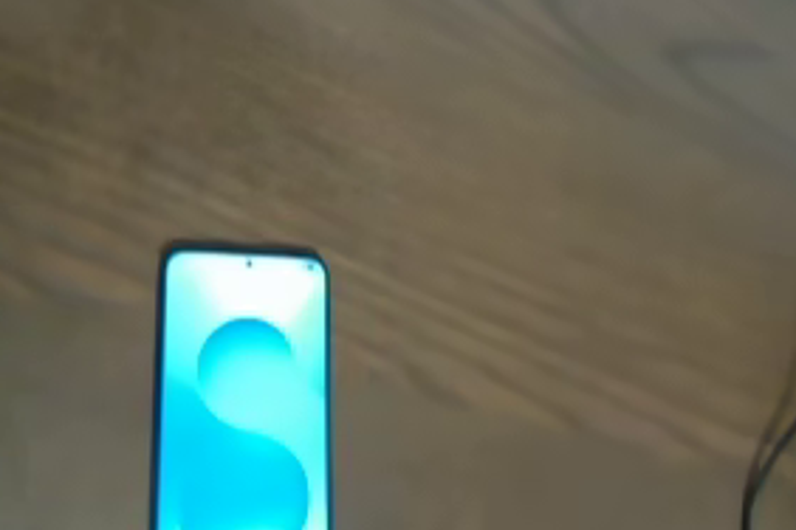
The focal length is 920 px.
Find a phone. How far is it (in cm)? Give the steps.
Location: (244, 500)
Edges: (156, 451), (328, 451)
Size in pixels = 328 − 156 = 172 px
Actual size ≈ 7.2 cm
Depth = focal length × actual size / size in pixels = 920 × 7.2 / 172 = 38.5 cm
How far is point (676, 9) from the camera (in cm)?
59.4
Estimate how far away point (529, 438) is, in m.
0.46
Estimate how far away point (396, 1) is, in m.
0.48
